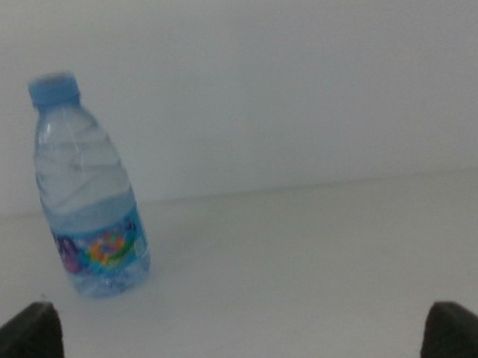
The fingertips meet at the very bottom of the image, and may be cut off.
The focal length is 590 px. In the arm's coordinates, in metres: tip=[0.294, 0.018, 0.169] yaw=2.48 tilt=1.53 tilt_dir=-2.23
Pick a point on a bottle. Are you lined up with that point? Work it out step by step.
Bottle: pixel (87, 198)
Spot straight below the gripper: below the image
Error right in the image ~ -0.108 m
Error up in the image ~ 0.283 m
Image right, in the arm's axes = (cos(yaw), sin(yaw)) = (cos(2.48), sin(2.48)) = (-0.789, 0.614)
Image up, in the arm's axes = (-sin(yaw), cos(yaw)) = (-0.614, -0.789)
Move = error right * image right + error up * image up = -0.108 * (-0.789, 0.614) + 0.283 * (-0.614, -0.789) = (-0.089, -0.290) m
Target = tip + move = (0.294, 0.018) + (-0.089, -0.290) = (0.205, -0.272) m
Length of the move = sqrt((-0.089)**2 + (-0.290)**2) = 0.303 m
Lined up (within 0.02 m)? 0.303 >= 0.02, so no
